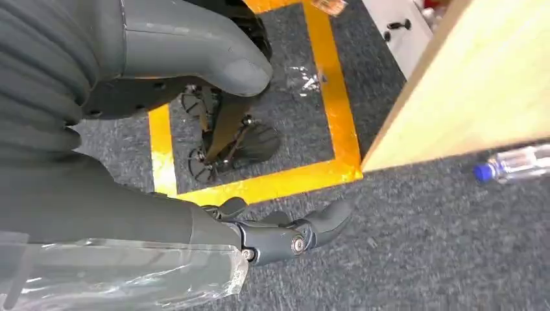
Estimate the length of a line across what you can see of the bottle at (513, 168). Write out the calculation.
Physical size ≈ 6.2 cm
Opposite edges: (510, 150), (515, 179)
Size in the image = √((515 - 510)² + (179 - 150)²) = 29 px
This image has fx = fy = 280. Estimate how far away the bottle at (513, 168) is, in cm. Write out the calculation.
Distance from the camera = focal length · physical size / size in the image = 280 · 6.2 / 29 = 59.9 cm
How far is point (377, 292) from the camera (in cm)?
60.3
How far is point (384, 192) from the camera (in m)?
0.647
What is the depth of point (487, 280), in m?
0.578
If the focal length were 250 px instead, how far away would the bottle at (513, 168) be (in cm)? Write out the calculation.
Distance from the camera = focal length · physical size / size in the image = 250 · 6.2 / 29 = 53.4 cm
